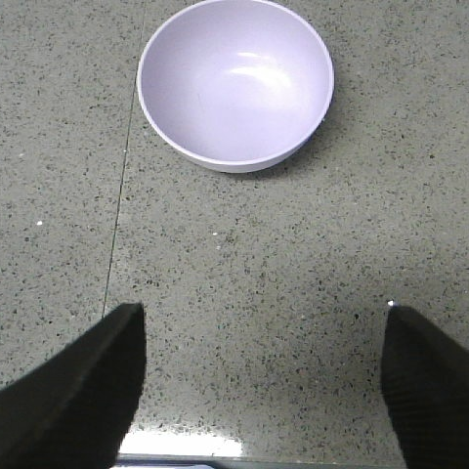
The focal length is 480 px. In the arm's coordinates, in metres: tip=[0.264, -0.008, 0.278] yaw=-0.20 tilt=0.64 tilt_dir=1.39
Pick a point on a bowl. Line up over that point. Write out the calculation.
Bowl: pixel (234, 84)
Where the gripper would land: (265, 348)
Offset right in the picture ≈ -0.027 m
Offset up in the picture ≈ 0.200 m
Picture right, in the arm's axes = (cos(yaw), sin(yaw)) = (cos(-0.20), sin(-0.20)) = (0.980, -0.199)
Picture up, in the arm's axes = (-sin(yaw), cos(yaw)) = (0.199, 0.980)
Move = offset right × picture right + offset up × picture up = -0.027 × (0.980, -0.199) + 0.200 × (0.199, 0.980) = (0.013, 0.201) m
Goal = tip + move = (0.264, -0.008) + (0.013, 0.201) = (0.277, 0.193) m
Length of the move = √(0.013² + 0.201²) = 0.201 m
Lined up before moving (within 0.02 m)? 0.201 ≥ 0.02, so no
